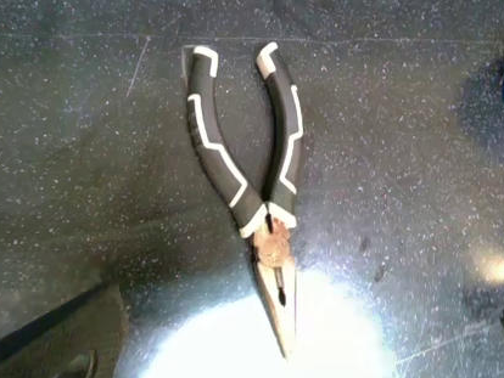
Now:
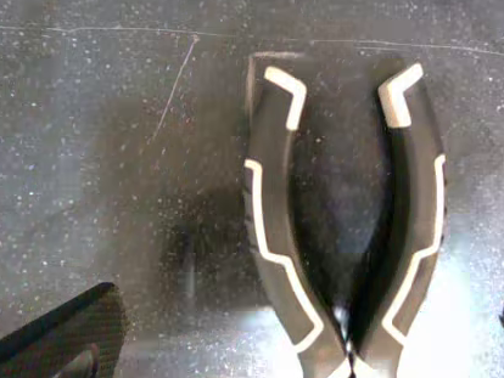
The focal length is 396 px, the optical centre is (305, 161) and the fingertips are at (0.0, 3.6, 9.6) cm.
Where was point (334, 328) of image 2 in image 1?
[253, 188]
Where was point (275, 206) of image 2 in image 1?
[210, 118]
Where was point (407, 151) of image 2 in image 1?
[276, 85]
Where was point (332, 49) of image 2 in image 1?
[228, 42]
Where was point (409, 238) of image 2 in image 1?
[286, 131]
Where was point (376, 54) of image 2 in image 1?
[252, 44]
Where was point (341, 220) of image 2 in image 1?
[247, 135]
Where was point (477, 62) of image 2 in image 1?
[306, 46]
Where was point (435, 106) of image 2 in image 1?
[288, 68]
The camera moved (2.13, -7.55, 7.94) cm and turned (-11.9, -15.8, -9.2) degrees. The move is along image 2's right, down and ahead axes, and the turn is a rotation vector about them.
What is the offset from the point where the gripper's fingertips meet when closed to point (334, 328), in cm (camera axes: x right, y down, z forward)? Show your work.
Same point in image 1: (253, 188)
Lens distortion: small
With the camera's turn undone = (253, 188) rotated by (11.9, 15.8, 9.2) degrees = (366, 105)
Shift in y = 105 - 328 = -223 px
Pixels from centre = 105 - 161 = -56 px
Depth = (focal length * move down - pixels from centre * move ahead) / shift = (396 * (-7.55) - (-56) * 7.94) / (-223) = (-2989.8 - (-444.64)) / (-223) = -2545.16 / (-223) = 11.4 cm
Right of the camera = (x - centre x) * depth / focal length = (334 - 305) * 11.4 / 396 = 0.8 cm
Down from the camera = (y - centre y) * depth / focal length = (328 - 161) * 11.4 / 396 = 4.8 cm
From the fingertips = (right, down, depth) - fingertips = (0.8, 4.8, 11.4) - (0.0, 3.6, 9.6) = (0.8, 1.2, 1.8) cm
Between the fingers? no
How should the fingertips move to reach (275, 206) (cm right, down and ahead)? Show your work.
Same point in image 1: (210, 118)
Lens distortion: small
With the camera's turn undone = (210, 118) rotated by (11.9, 15.8, 9.2) degrees = (334, 27)
Shift in y = 27 - 206 = -179 px
Pixels from centre = 27 - 161 = -134 px
Depth = (focal length * move down - pixels from centre * move ahead) / shift = (396 * (-7.55) - (-134) * 7.94) / (-179) = (-2989.8 - (-1063.96)) / (-179) = -1925.84 / (-179) = 10.8 cm
Right of the camera = (x - centre x) * depth / focal length = (275 - 305) * 10.8 / 396 = -0.8 cm
Down from the camera = (y - centre y) * depth / focal length = (206 - 161) * 10.8 / 396 = 1.2 cm
From the fingertips = (right, down, depth) - fingertips = (-0.8, 1.2, 10.8) - (0.0, 3.6, 9.6) = (-0.8, -2.4, 1.2) cm
Between the fingers? no
